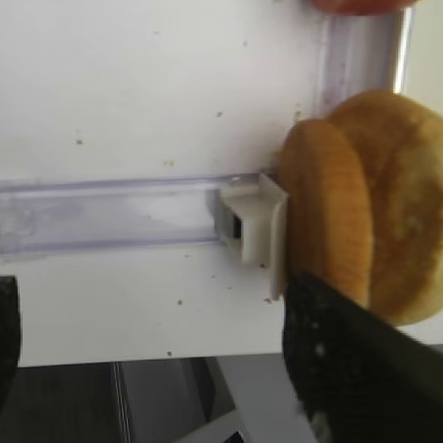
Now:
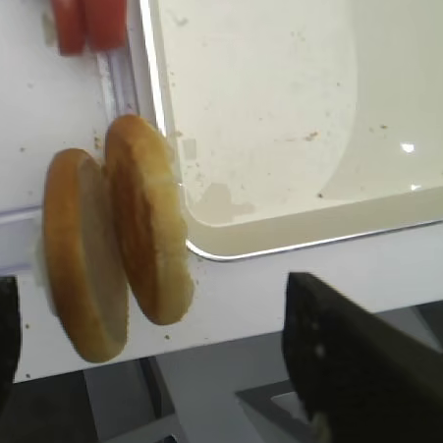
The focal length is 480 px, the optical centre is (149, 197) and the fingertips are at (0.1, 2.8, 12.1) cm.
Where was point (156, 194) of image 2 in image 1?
out of view
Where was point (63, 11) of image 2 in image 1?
out of view
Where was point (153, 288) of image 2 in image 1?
[411, 285]
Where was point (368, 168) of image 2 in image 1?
out of view
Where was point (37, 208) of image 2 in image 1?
[230, 178]
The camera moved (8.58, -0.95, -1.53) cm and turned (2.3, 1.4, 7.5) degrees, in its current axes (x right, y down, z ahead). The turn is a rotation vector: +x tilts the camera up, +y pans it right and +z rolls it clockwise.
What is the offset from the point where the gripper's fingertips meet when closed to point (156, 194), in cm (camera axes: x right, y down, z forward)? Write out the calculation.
In image 1: out of view, so can't triangulate
Depth by eye ≈ 16.4 cm
Right of the camera = (x − centre x) × depth / focal length = (156 − 149) × 16.4 / 480 = 0.2 cm
Down from the camera = (y − centre y) × depth / focal length = (194 − 197) × 16.4 / 480 = -0.1 cm
Offset = (right, down, depth) − fingertips = (0.2, -0.1, 16.4) − (0.1, 2.8, 12.1) = (0.1, -2.9, 4.3) cm
If I closed now, would that point be between the fingertips? no
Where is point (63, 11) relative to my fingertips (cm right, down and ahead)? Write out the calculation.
In image 1: out of view, so can't triangulate
Depth by eye ≈ 17.4 cm
Right of the camera = (x − centre x) × depth / focal length = (63 − 149) × 17.4 / 480 = -3.1 cm
Down from the camera = (y − centre y) × depth / focal length = (11 − 197) × 17.4 / 480 = -6.7 cm
Offset = (right, down, depth) − fingertips = (-3.1, -6.7, 17.4) − (0.1, 2.8, 12.1) = (-3.2, -9.5, 5.3) cm
If I closed now, would that point be between the fingertips? no
